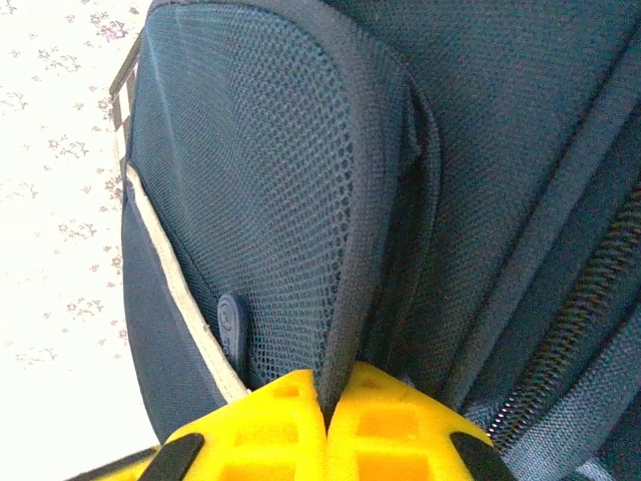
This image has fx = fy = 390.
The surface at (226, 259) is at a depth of 0.123 meters.
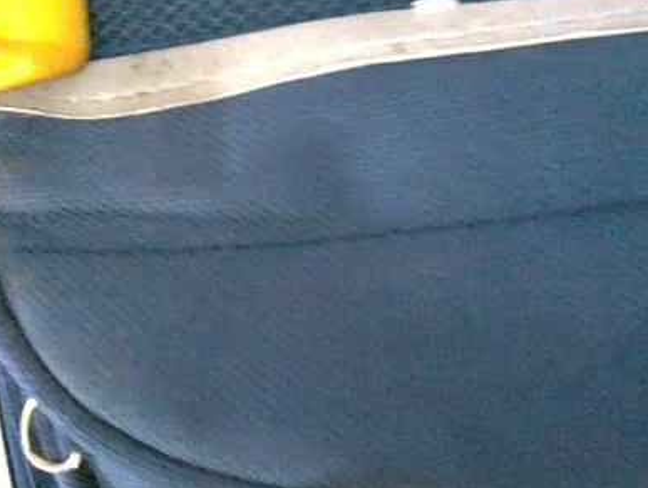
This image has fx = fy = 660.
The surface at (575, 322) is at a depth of 0.066 meters.
